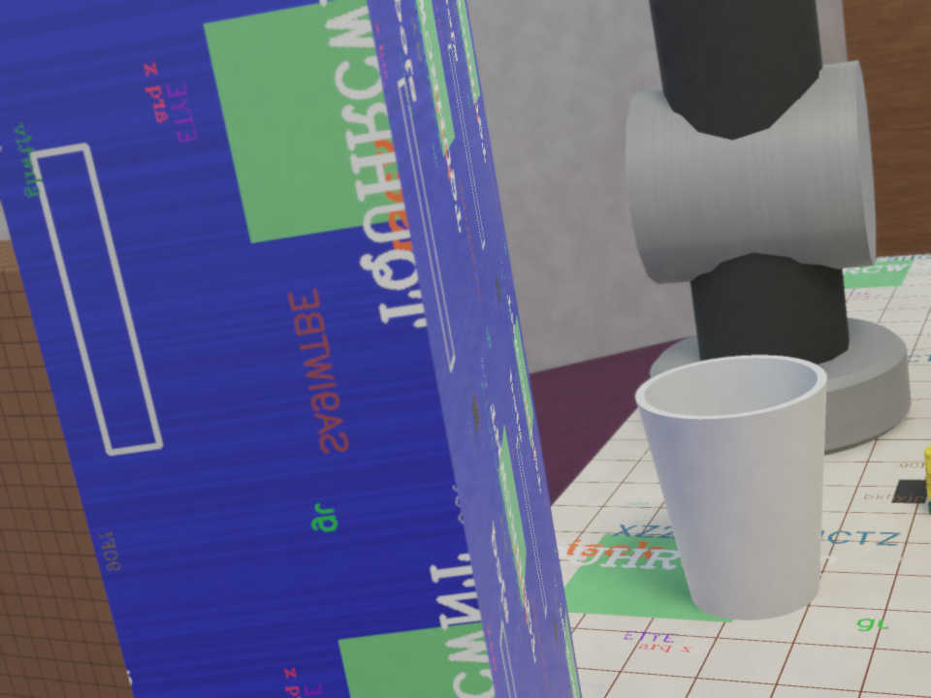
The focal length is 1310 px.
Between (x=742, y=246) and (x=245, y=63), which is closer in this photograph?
(x=245, y=63)

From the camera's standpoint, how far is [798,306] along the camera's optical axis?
59.3 cm

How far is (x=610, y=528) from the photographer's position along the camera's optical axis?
1.815 feet

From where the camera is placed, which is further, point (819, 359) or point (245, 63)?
point (819, 359)

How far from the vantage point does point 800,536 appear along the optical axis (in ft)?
1.48

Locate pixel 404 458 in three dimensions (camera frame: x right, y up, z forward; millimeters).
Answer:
(-9, -16, 192)

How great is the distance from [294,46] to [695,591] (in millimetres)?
339

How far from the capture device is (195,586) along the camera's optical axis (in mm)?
200

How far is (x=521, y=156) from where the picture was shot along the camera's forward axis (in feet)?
10.06

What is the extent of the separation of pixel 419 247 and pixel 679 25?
40.5 cm

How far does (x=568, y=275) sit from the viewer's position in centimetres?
315.9

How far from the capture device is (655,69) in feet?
10.13

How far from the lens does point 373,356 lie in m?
0.19

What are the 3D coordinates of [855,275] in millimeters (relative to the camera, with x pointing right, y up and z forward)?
(260, 49, 873)

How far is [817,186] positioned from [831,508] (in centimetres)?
13.6

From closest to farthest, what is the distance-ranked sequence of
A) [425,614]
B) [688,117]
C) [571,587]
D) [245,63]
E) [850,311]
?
[245,63], [425,614], [571,587], [688,117], [850,311]

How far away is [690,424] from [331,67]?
0.924ft

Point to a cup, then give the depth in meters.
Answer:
(742,479), 0.437 meters
